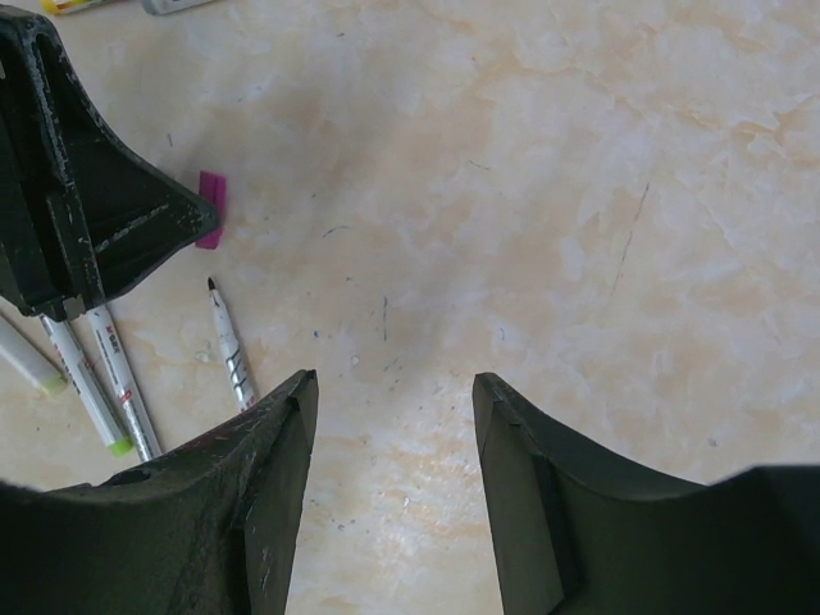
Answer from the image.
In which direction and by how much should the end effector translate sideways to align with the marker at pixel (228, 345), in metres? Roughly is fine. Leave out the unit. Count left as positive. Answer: 0.09
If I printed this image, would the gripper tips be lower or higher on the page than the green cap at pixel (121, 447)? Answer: Higher.
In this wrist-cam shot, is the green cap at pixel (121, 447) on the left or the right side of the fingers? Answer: left
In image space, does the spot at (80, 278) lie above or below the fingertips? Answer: Above.
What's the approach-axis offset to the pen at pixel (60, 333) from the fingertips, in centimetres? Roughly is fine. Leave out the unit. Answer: 8
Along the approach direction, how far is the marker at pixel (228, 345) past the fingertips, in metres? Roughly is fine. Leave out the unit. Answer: 0.08
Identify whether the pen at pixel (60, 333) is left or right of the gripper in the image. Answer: left
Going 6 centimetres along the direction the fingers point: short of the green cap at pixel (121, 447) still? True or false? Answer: False.
